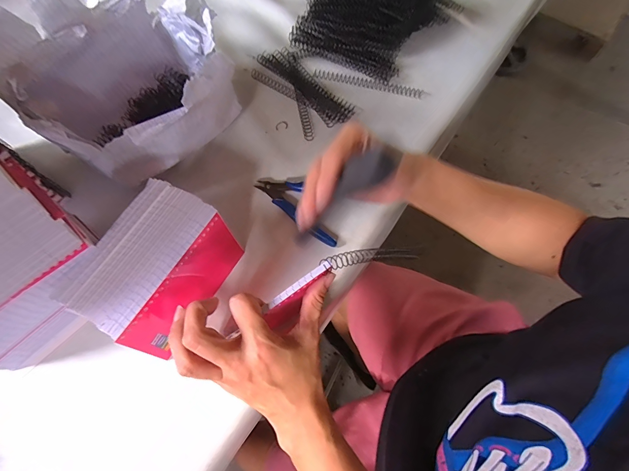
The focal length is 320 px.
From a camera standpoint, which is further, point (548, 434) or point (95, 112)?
point (95, 112)

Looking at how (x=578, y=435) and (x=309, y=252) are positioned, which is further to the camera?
(x=309, y=252)

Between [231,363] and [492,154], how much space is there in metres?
1.546

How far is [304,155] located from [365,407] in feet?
1.214

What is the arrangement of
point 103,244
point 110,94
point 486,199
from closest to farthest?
1. point 103,244
2. point 486,199
3. point 110,94

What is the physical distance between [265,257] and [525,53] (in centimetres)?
200.2

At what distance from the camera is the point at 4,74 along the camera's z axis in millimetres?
317

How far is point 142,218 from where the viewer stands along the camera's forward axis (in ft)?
0.958

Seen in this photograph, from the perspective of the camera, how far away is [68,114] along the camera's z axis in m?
0.380

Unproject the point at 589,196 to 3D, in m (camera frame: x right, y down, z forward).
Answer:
(1.174, -0.168, 1.383)

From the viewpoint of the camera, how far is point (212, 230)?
0.984ft

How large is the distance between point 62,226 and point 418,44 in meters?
0.537

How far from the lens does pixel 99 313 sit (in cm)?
25.4

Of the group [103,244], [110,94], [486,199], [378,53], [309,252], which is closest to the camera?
[103,244]

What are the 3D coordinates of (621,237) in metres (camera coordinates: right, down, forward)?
(0.262, 0.002, 0.276)

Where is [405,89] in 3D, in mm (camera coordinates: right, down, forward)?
(131, -212, 469)

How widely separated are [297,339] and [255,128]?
29.5 centimetres

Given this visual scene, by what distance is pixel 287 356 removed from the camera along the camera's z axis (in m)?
0.248

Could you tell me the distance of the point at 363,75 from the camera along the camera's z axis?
0.474 m

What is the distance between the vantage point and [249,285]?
0.349m

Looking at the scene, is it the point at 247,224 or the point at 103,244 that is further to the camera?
the point at 247,224

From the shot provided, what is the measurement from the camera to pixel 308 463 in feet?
0.843

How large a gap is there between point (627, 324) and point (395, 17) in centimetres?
45.3
